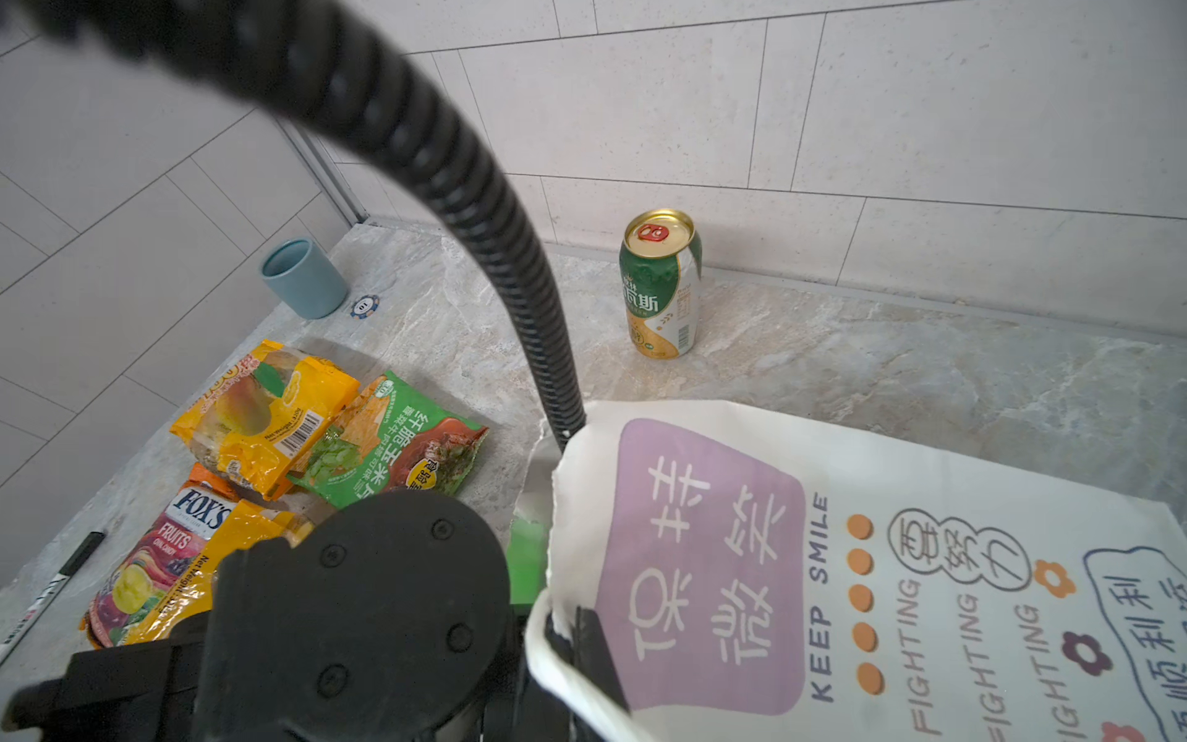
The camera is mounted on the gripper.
Prompt: Determine whether the green-gold can is narrower than 4 inches. (Y/N)
Response: Y.

